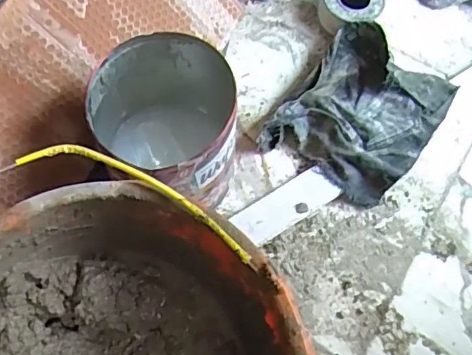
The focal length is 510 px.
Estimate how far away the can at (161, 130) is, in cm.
54.9
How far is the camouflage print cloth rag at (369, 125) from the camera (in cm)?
63.5
